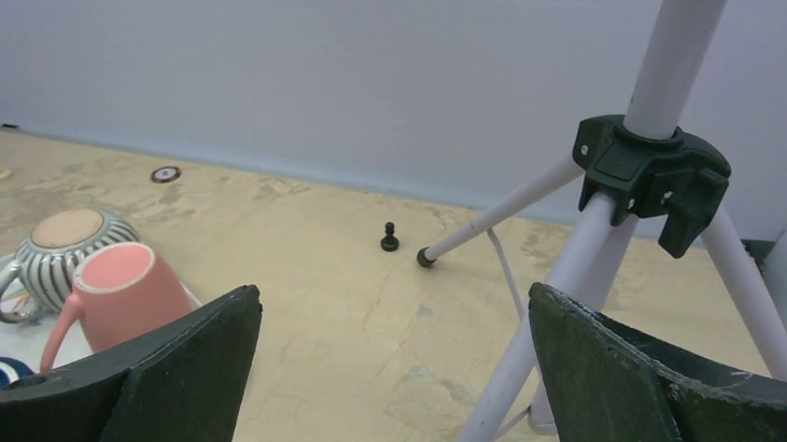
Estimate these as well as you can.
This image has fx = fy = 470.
### Side of the pink mug with respect to the end effector: left or right? Return JSON.
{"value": "left"}

### how far left or right do the fingers have to go to be in line with the tripod leg at <738, 269>
Use cm. Return JSON. Count right as positive.
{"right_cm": 15.8}

### How far ahead, along the approach direction, is the tripod leg at <738, 269> from the gripper fingers, in cm? Return JSON.
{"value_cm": 5.1}

